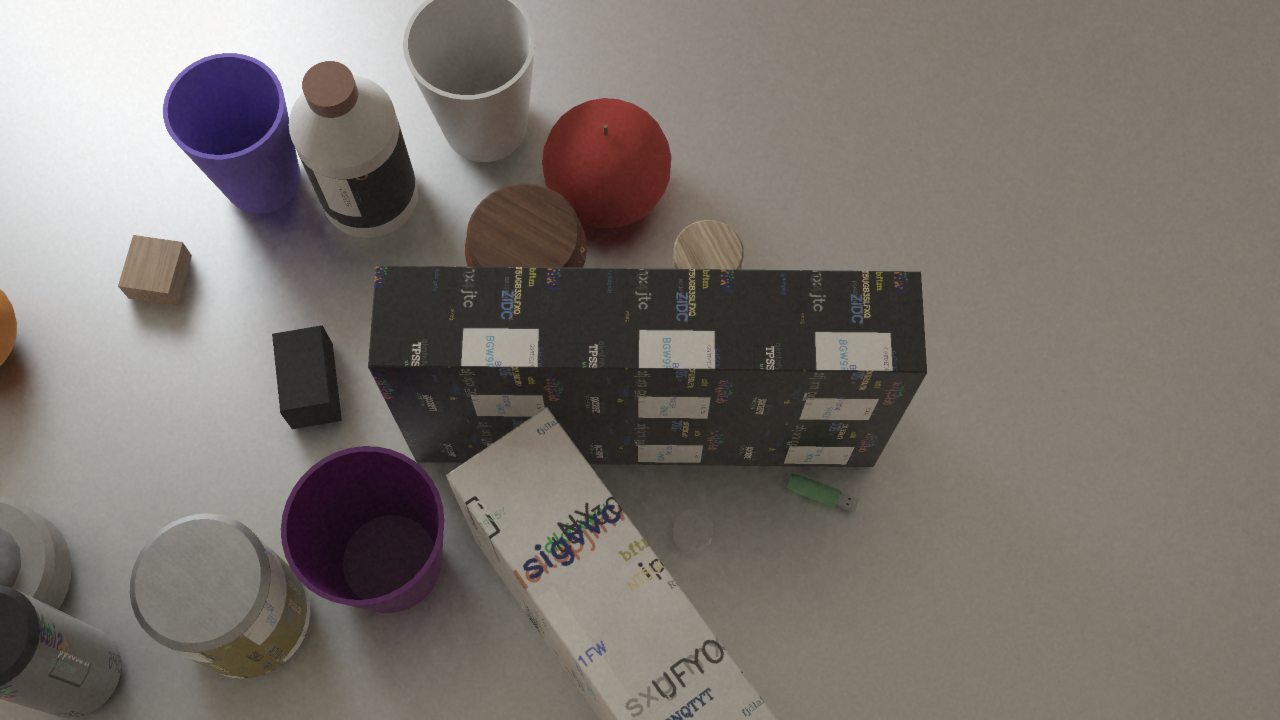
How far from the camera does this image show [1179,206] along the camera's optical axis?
96.4cm

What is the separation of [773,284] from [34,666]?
0.424 meters

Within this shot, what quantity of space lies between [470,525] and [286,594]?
0.108 m

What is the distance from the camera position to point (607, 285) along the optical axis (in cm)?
75.1

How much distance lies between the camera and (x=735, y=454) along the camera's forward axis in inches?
34.55

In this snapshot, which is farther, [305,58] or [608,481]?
[305,58]

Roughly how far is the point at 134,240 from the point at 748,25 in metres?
0.436

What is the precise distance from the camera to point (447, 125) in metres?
0.925

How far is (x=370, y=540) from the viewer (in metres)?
0.881

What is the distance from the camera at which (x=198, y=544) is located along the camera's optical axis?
2.532ft

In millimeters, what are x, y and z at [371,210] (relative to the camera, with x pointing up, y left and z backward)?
(94, 170, -918)

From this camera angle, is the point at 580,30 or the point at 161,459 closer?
the point at 161,459

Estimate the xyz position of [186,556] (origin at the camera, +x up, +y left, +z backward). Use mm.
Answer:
(-104, 240, -769)

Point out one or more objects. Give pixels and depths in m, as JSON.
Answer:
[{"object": "cup", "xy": [474, 65], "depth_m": 0.964}, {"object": "bottle", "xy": [353, 151], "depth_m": 0.857}]

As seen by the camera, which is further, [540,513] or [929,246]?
[929,246]

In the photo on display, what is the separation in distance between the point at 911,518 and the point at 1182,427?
0.602 ft

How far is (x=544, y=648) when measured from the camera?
86.3 cm

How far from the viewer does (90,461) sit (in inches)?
35.47
